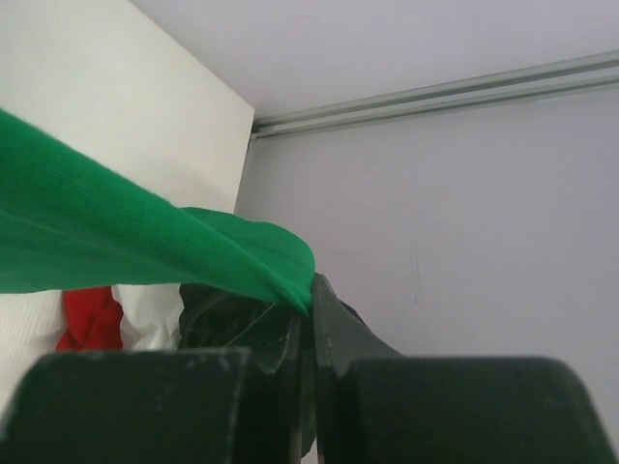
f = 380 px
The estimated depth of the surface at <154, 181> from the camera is 484 mm.
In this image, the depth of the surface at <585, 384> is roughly 379 mm.
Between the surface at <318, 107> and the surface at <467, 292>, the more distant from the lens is the surface at <318, 107>.
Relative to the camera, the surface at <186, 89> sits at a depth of 526 mm.
